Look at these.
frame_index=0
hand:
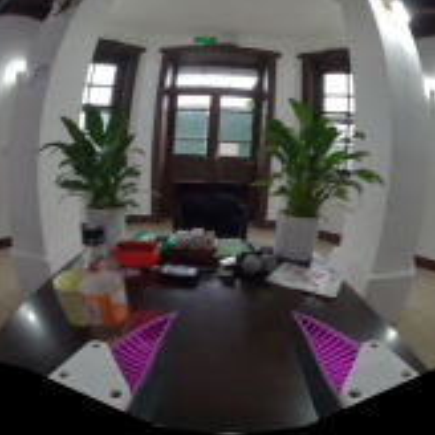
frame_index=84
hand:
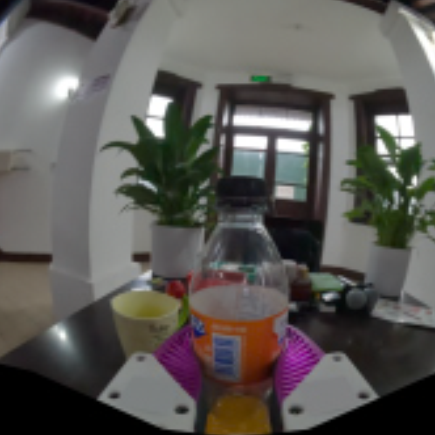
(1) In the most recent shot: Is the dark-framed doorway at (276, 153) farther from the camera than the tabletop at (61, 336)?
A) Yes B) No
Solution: A)
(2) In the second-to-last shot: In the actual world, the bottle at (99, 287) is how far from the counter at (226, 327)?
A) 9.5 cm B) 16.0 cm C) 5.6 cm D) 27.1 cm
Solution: D)
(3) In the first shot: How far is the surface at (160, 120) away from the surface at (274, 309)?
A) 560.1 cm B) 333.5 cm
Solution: B)
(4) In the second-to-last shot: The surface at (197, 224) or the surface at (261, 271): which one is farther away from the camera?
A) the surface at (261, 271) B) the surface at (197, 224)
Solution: B)
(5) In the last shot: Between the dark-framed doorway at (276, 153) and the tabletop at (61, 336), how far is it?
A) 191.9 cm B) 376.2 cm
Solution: B)
